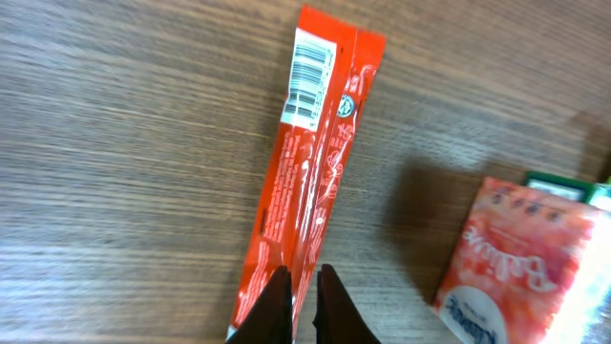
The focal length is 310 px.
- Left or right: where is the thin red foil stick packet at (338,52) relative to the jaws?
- Right
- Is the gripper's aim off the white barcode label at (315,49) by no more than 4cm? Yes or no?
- No
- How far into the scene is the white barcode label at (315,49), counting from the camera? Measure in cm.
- 10.4cm
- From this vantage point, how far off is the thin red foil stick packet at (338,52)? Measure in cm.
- 10.6cm
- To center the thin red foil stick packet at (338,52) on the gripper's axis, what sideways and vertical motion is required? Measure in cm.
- 1.2cm to the right; 6.3cm up
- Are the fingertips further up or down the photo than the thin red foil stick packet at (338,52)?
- Down
